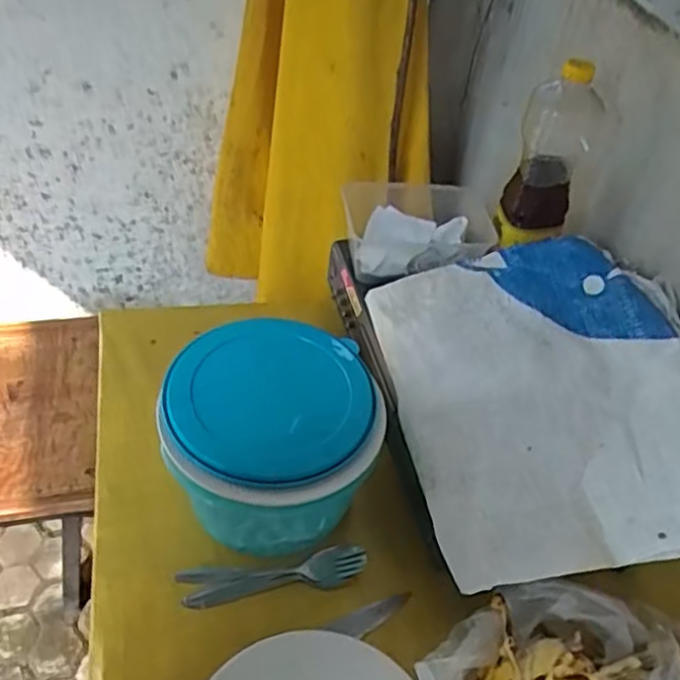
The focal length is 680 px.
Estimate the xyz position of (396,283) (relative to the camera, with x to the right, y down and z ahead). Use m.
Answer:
(0.064, -0.064, 0.771)

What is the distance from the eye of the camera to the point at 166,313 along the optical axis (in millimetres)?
838

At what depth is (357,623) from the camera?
2.013 ft

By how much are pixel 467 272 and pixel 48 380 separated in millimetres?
712

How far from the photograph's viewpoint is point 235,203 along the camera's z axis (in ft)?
3.74

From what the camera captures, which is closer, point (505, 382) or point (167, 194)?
point (505, 382)

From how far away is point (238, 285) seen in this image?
4.296 feet

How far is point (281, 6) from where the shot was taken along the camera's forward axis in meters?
0.88

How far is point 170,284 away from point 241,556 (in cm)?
76.8

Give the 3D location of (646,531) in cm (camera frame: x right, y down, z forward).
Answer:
(26.2, 16.3, 57.8)

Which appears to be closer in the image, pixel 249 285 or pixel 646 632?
pixel 646 632

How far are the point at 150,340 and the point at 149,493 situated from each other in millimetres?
209

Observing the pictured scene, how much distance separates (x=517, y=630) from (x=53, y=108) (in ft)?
3.09

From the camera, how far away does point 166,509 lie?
0.67m

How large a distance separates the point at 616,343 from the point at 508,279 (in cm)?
13.1

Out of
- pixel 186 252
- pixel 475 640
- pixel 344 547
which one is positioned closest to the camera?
pixel 475 640

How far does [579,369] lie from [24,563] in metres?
1.21

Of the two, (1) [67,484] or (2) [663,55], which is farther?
(1) [67,484]

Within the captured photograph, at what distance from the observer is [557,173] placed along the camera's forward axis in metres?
0.76

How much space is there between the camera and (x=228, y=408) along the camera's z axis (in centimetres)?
60.7

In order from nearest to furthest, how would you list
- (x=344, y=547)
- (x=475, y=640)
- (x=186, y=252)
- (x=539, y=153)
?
1. (x=475, y=640)
2. (x=344, y=547)
3. (x=539, y=153)
4. (x=186, y=252)

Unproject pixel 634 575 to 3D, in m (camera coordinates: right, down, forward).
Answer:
(0.294, 0.236, 0.674)

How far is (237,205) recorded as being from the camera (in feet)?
3.74
